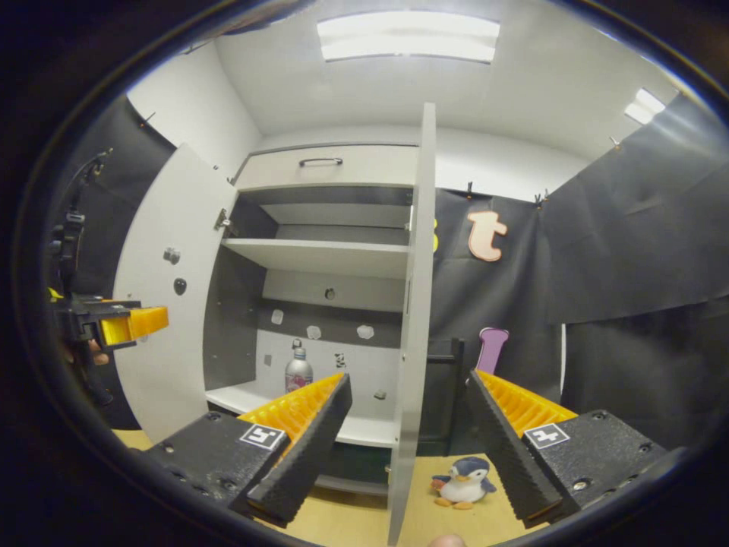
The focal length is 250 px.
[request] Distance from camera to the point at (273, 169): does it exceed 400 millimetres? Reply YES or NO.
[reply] YES
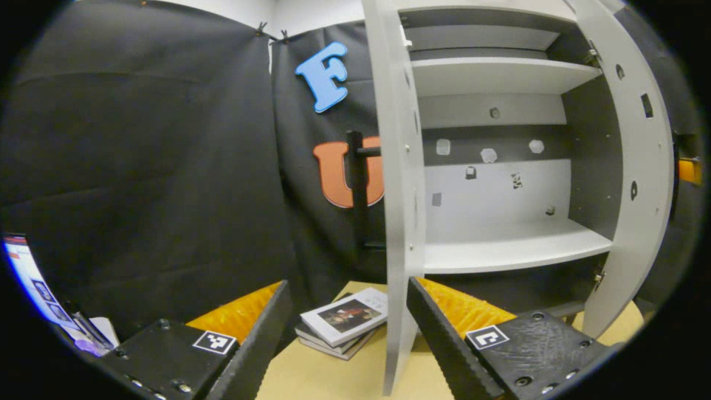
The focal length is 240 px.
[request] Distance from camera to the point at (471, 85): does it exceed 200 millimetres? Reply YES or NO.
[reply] YES
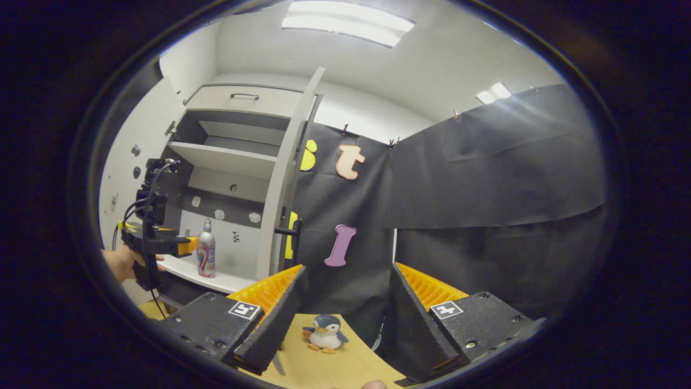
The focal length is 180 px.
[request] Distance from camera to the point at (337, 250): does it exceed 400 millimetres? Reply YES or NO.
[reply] YES
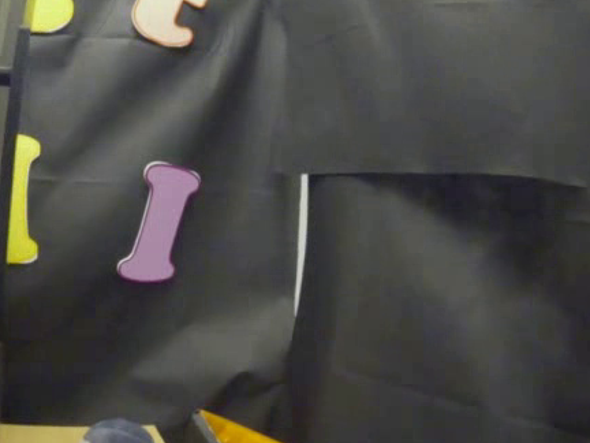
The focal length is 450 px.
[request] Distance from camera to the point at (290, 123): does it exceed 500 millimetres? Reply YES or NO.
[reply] YES
